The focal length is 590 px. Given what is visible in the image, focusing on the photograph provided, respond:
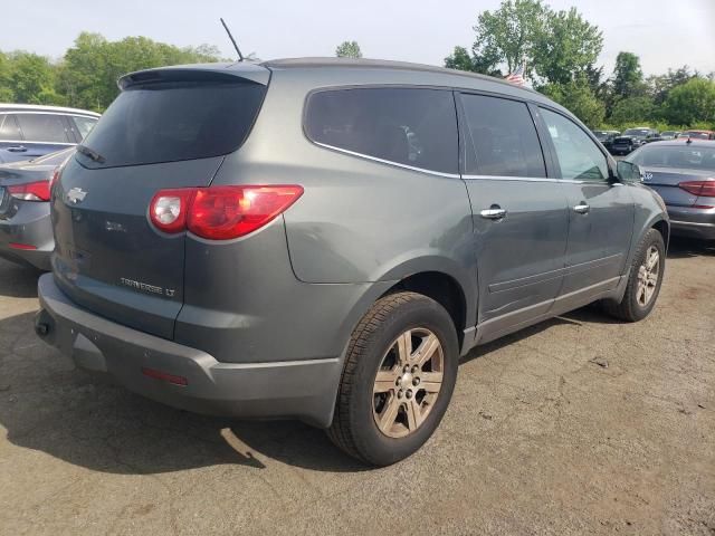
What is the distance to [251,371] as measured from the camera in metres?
2.20

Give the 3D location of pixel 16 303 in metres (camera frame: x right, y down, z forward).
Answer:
(-2.75, 0.28, 4.76)

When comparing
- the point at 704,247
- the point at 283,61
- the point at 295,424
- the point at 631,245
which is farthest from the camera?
the point at 704,247

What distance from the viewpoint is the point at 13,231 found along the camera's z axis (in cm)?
468

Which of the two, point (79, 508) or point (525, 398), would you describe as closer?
point (79, 508)

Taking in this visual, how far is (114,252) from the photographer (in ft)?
7.86

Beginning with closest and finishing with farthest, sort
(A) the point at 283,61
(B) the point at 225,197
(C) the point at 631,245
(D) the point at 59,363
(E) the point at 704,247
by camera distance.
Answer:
(B) the point at 225,197 < (A) the point at 283,61 < (D) the point at 59,363 < (C) the point at 631,245 < (E) the point at 704,247

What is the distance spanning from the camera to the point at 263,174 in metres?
2.18

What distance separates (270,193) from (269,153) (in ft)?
0.56

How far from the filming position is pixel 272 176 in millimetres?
2188

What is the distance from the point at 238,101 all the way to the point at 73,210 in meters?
0.92

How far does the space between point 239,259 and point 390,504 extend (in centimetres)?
120

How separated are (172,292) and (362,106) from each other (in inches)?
45.0

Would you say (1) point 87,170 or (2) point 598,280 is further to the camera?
(2) point 598,280

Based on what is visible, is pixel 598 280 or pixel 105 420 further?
pixel 598 280

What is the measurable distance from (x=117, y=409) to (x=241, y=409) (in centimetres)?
122

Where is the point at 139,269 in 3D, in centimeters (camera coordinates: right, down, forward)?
(-85, 1, 230)

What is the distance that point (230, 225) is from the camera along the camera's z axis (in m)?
2.11

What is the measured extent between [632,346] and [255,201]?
3.36 meters

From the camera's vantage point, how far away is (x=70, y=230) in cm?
264

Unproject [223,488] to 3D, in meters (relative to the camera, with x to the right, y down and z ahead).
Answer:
(-0.57, 0.94, 2.50)

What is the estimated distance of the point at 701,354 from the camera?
422 cm

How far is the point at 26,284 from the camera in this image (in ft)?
17.4
